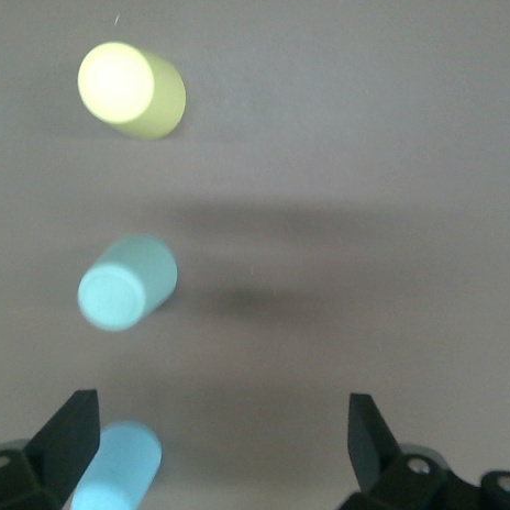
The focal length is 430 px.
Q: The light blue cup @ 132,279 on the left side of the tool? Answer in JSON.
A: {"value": true}
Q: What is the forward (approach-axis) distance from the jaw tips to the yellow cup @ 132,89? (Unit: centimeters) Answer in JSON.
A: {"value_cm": 16.4}
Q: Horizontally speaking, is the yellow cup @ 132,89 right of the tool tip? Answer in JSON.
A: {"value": false}
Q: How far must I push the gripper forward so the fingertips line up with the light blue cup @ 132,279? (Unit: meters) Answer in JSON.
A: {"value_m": 0.176}
